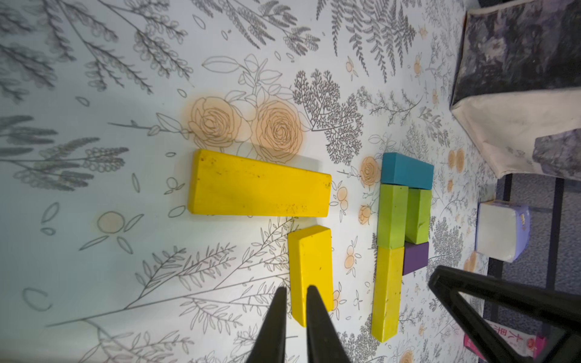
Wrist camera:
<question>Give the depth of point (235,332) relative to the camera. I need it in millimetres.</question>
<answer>127 millimetres</answer>
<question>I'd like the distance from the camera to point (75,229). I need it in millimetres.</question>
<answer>84 millimetres</answer>
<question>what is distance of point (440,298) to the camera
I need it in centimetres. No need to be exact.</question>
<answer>14 centimetres</answer>
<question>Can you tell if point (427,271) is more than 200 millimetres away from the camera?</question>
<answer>yes</answer>
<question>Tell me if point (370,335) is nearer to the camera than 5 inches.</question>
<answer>no</answer>
